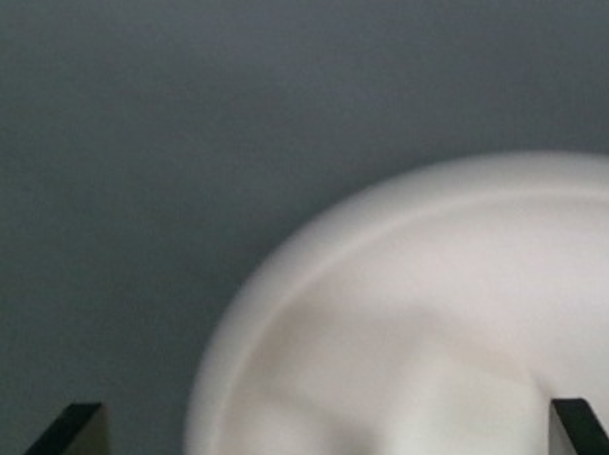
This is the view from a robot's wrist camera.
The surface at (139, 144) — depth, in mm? That's 240 mm.
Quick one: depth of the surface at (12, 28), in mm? Approximately 242 mm.
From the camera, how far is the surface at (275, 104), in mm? I'd say 225 mm.
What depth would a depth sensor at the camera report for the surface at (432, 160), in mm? It's 216 mm away.
